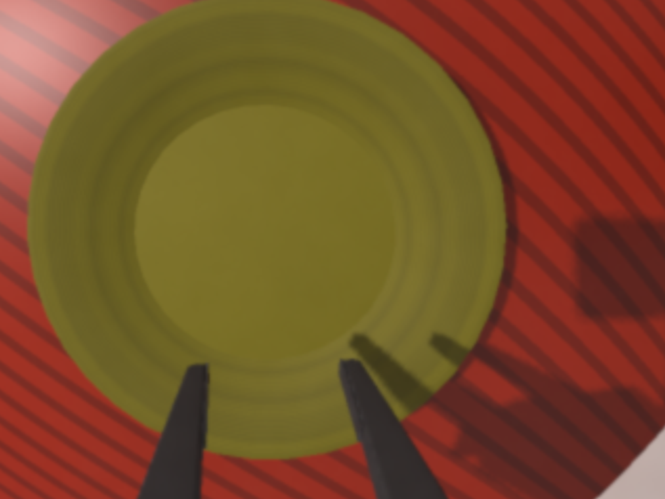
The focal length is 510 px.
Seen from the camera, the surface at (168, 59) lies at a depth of 16.4cm.
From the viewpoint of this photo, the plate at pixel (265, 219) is 19.2cm away.
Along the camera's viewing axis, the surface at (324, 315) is 20.4cm out.
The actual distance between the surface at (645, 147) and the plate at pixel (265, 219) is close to 17.2cm.
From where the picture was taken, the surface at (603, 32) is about 18.8cm away.
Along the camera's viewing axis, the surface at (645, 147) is 20.1cm out.
